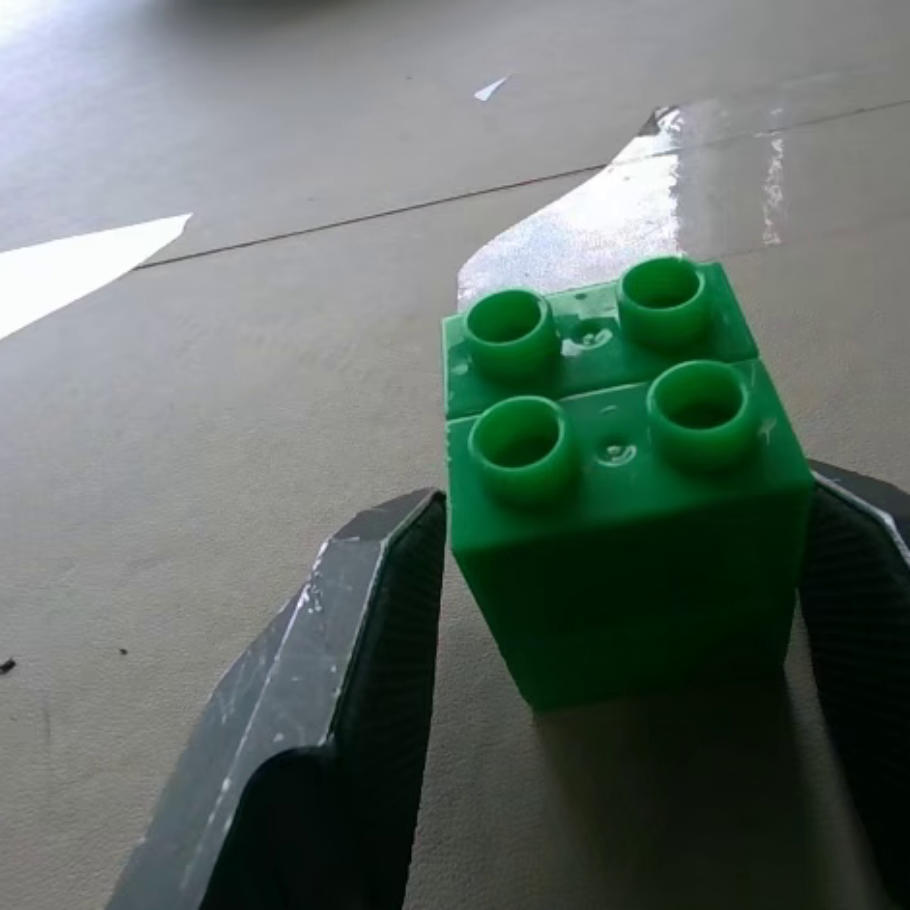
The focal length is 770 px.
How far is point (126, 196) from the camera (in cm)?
23.2
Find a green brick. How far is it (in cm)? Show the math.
Location: (559, 346)
Opposite edges: (442, 365), (737, 302)
Size in the image = √((737 - 442)² + (365 - 302)²) = 302 px
True size ≈ 3.6 cm
Distance = focal length · true size / size in the image = 770 · 3.6 / 302 = 9.2 cm
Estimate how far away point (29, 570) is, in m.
0.132
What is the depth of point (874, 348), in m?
0.128
